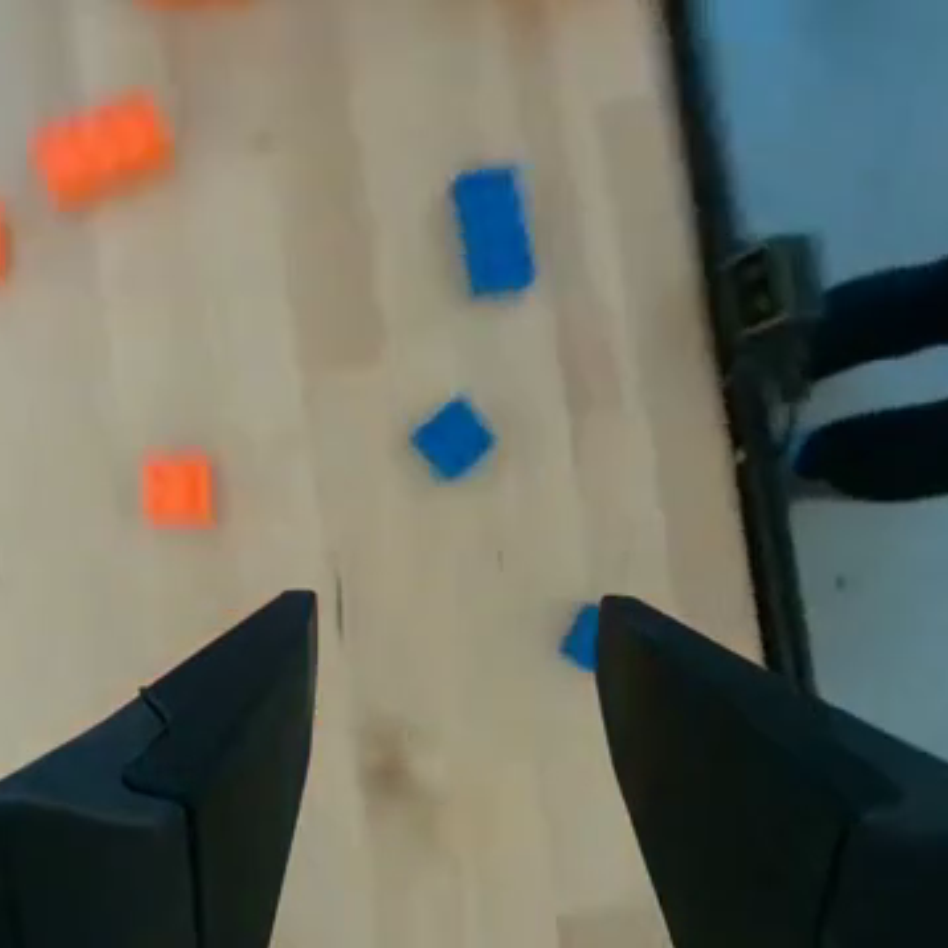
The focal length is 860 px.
**Question:** Suppose the gripper picks items starting from the bottom of the frame and working up. Which of the small square blue block seen at x=456, y=438 or the orange block seen at x=96, y=149 does it pick second? Return JSON.
**Answer:** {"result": "the orange block"}

**Question:** Does moving the orange block seen at x=96, y=149 rightward, as the camera sees it, eat into the gap between it and the small square blue block seen at x=456, y=438? Return JSON.
**Answer:** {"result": "yes"}

**Question:** If you swept your eyes down from the top edge of the picture, which of the orange block seen at x=96, y=149 or the small square blue block seen at x=456, y=438 would you come to first? Return JSON.
**Answer:** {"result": "the orange block"}

